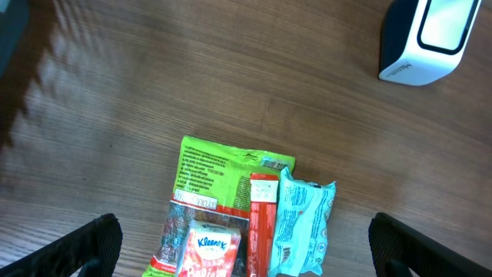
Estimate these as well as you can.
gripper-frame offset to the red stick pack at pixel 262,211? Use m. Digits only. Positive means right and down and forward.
(+0.019, +0.125, +0.147)

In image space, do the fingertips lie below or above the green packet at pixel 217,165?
Below.

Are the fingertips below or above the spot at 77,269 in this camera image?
Above.

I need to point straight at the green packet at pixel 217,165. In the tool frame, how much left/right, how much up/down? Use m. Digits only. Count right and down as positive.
(-0.032, +0.081)

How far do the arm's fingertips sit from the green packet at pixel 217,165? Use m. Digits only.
0.193

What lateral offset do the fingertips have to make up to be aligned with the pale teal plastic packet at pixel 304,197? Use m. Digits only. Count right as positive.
+0.068

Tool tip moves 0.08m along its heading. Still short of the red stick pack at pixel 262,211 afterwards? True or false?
True.

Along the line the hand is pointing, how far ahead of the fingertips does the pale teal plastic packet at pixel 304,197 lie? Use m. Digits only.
0.159

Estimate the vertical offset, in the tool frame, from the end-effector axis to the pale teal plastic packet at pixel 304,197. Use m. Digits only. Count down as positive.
+0.115

